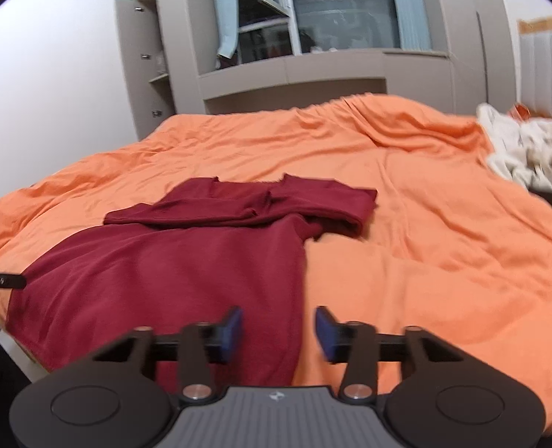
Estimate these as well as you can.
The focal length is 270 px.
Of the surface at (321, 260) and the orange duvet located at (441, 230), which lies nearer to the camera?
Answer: The surface at (321, 260).
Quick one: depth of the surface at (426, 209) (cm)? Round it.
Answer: 41 centimetres.
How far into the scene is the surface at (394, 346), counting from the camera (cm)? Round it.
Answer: 8 centimetres.
